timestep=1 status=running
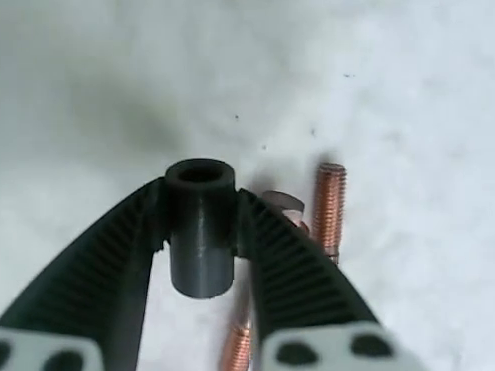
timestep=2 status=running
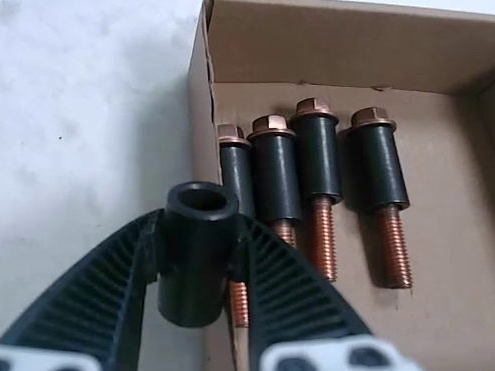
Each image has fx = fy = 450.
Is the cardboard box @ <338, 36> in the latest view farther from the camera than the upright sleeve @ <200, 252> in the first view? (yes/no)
yes

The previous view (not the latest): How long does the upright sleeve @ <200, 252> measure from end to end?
~4.2 cm

